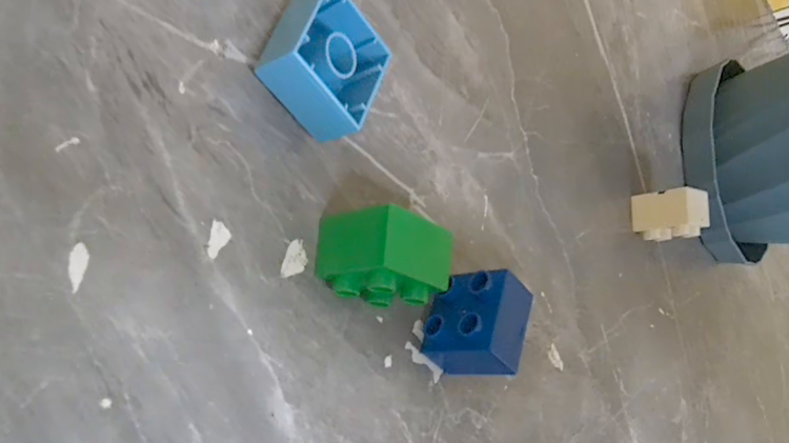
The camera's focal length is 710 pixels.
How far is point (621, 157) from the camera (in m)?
0.404
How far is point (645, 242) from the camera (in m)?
0.421
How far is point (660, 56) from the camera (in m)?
0.453
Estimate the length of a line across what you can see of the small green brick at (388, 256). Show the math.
Actual size ≈ 4.4 cm
Opposite edges: (317, 251), (451, 261)
Apparent size = √((451 − 317)² + (261 − 251)²) = 134 px
